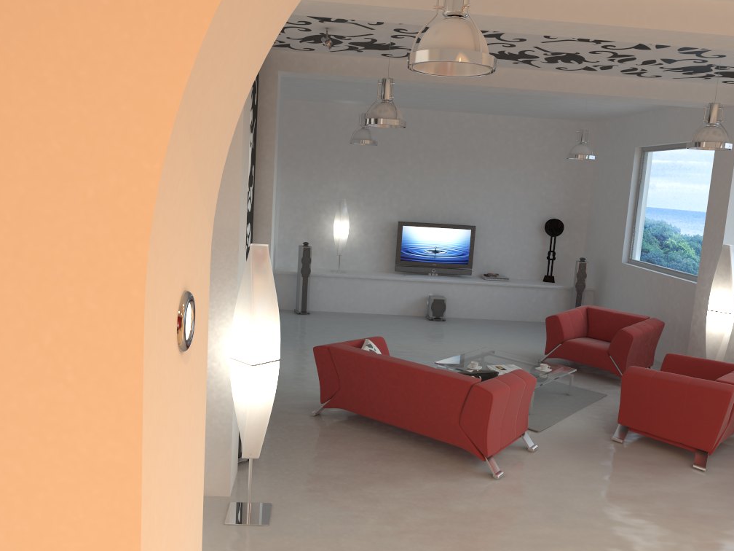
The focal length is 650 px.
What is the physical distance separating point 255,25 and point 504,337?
921 cm

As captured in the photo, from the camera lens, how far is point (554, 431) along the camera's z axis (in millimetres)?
6090

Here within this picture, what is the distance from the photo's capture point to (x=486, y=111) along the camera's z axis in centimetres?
1078

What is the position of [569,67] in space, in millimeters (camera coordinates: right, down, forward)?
(2079, -2140, 6646)

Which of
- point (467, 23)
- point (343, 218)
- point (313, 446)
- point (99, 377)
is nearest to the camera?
point (99, 377)

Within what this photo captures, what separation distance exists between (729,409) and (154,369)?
5638mm

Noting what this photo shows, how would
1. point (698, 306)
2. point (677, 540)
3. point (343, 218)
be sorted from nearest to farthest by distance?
point (677, 540), point (698, 306), point (343, 218)

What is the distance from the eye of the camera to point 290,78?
856cm

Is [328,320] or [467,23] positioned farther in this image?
[328,320]

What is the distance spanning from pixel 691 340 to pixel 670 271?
141cm

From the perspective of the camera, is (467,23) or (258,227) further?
(258,227)

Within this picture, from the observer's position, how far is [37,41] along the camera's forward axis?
2.57ft

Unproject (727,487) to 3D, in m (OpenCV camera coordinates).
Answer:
(2.85, 1.68, 5.11)

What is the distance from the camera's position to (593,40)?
5433 millimetres

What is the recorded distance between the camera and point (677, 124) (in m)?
8.81

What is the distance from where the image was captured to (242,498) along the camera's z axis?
4.44 m

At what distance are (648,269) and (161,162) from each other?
9.73 m

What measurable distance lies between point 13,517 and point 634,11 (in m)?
4.45

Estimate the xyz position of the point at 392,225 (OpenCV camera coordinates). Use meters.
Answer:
(0.46, -0.88, 11.39)

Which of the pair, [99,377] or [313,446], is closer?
[99,377]

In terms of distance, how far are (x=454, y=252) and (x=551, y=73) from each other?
15.5 feet

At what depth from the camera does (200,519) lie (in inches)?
54.6

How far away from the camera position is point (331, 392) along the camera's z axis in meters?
5.88
